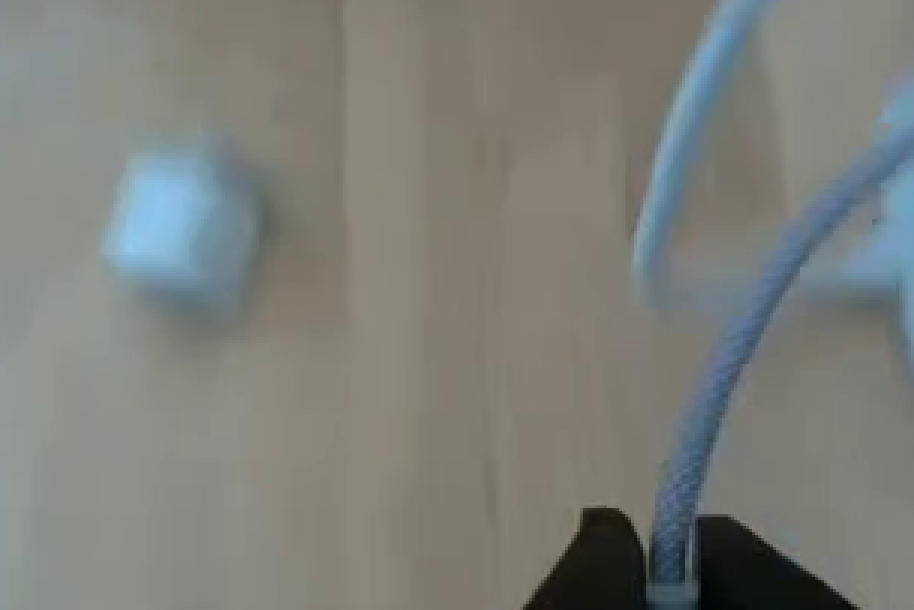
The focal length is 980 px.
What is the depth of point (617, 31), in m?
0.293
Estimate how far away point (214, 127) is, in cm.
32.6
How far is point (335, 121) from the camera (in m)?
0.313
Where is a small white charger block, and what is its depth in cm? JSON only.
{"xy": [187, 220], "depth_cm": 27.9}
